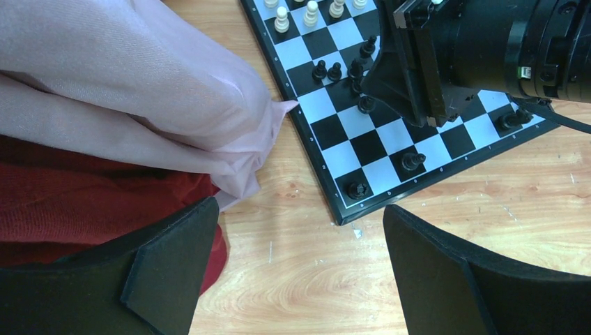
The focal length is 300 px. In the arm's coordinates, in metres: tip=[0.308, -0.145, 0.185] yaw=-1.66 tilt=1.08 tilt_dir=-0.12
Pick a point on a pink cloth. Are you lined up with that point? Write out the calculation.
Pink cloth: at (126, 91)
Spot straight below the gripper: (289, 220)
Error right in the picture ≈ -0.054 m
Error up in the picture ≈ 0.026 m
Picture right, in the arm's axes = (cos(yaw), sin(yaw)) = (cos(-1.66), sin(-1.66)) = (-0.089, -0.996)
Picture up, in the arm's axes = (-sin(yaw), cos(yaw)) = (0.996, -0.089)
Move = error right × picture right + error up × picture up = -0.054 × (-0.089, -0.996) + 0.026 × (0.996, -0.089) = (0.031, 0.051) m
Target = tip + move = (0.308, -0.145) + (0.031, 0.051) = (0.339, -0.094) m
Distance to move = √(0.031² + 0.051²) = 0.060 m
Lined up (within 0.02 m)? 0.060 ≥ 0.02, so no
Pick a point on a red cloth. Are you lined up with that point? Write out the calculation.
Red cloth: at (79, 199)
Spot straight below the gripper: (289, 220)
Error right in the picture ≈ -0.079 m
Error up in the picture ≈ -0.002 m
Picture right, in the arm's axes = (cos(yaw), sin(yaw)) = (cos(-1.66), sin(-1.66)) = (-0.089, -0.996)
Picture up, in the arm's axes = (-sin(yaw), cos(yaw)) = (0.996, -0.089)
Move = error right × picture right + error up × picture up = -0.079 × (-0.089, -0.996) + (-0.002) × (0.996, -0.089) = (0.005, 0.079) m
Target = tip + move = (0.308, -0.145) + (0.005, 0.079) = (0.313, -0.066) m
Distance to move = √(0.005² + 0.079²) = 0.079 m
Lined up (within 0.02 m)? 0.079 ≥ 0.02, so no
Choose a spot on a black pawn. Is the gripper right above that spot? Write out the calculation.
Black pawn: at (318, 73)
Spot straight below the gripper: (289, 220)
Error right in the picture ≈ 0.025 m
Error up in the picture ≈ 0.155 m
Picture right, in the arm's axes = (cos(yaw), sin(yaw)) = (cos(-1.66), sin(-1.66)) = (-0.089, -0.996)
Picture up, in the arm's axes = (-sin(yaw), cos(yaw)) = (0.996, -0.089)
Move = error right × picture right + error up × picture up = 0.025 × (-0.089, -0.996) + 0.155 × (0.996, -0.089) = (0.152, -0.039) m
Target = tip + move = (0.308, -0.145) + (0.152, -0.039) = (0.460, -0.184) m
Distance to move = √(0.152² + (-0.039)²) = 0.157 m
Lined up (within 0.02 m)? 0.157 ≥ 0.02, so no
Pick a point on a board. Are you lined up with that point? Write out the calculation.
Board: at (355, 142)
Spot straight below the gripper: (289, 220)
Error right in the picture ≈ 0.067 m
Error up in the picture ≈ 0.082 m
Picture right, in the arm's axes = (cos(yaw), sin(yaw)) = (cos(-1.66), sin(-1.66)) = (-0.089, -0.996)
Picture up, in the arm's axes = (-sin(yaw), cos(yaw)) = (0.996, -0.089)
Move = error right × picture right + error up × picture up = 0.067 × (-0.089, -0.996) + 0.082 × (0.996, -0.089) = (0.076, -0.074) m
Target = tip + move = (0.308, -0.145) + (0.076, -0.074) = (0.384, -0.219) m
Distance to move = √(0.076² + (-0.074)²) = 0.106 m
Lined up (within 0.02 m)? 0.106 ≥ 0.02, so no
